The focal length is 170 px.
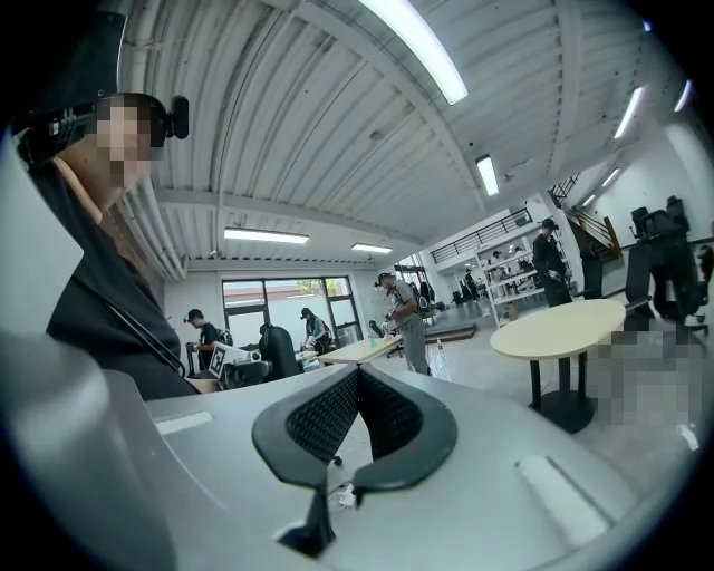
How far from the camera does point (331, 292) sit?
4.907 meters

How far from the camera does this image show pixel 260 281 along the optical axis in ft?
12.251

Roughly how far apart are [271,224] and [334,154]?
5.075ft

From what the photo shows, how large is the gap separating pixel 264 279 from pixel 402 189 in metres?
3.555

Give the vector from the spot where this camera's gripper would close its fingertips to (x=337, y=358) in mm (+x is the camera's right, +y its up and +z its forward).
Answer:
(-261, -913, 1908)

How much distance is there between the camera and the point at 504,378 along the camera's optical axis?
1542 millimetres

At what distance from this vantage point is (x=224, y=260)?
3030mm

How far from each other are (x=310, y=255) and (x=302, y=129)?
121.35 inches

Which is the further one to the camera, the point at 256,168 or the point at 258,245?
the point at 258,245

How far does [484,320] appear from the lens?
405.4 centimetres

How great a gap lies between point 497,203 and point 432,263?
151.71 inches

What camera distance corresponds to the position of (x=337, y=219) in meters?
2.788

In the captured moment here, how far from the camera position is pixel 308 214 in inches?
94.17

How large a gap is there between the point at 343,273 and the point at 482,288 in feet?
18.530

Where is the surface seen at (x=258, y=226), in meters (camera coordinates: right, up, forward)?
(-1.641, 0.901, 2.454)

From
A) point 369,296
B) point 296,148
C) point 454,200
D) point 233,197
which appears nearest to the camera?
point 296,148

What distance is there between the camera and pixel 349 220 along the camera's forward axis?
2.998 meters

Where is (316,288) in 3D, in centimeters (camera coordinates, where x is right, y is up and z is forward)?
(-119.3, -17.5, 465.5)

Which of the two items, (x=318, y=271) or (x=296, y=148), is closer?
(x=296, y=148)

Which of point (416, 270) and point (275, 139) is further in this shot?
point (416, 270)

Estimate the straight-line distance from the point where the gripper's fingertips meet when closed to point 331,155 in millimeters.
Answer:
2131

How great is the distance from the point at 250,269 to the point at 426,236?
4.725 m

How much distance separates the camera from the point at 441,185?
253.4cm

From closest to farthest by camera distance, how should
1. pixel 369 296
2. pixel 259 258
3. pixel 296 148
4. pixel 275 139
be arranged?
1. pixel 275 139
2. pixel 296 148
3. pixel 259 258
4. pixel 369 296

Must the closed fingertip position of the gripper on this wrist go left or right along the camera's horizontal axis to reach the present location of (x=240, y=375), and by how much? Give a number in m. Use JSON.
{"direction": "left", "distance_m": 0.200}

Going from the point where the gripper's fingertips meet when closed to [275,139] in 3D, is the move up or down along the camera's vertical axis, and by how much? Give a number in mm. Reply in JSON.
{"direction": "up", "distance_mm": 1416}

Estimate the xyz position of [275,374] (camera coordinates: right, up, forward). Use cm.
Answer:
(-14.0, -15.4, 24.5)
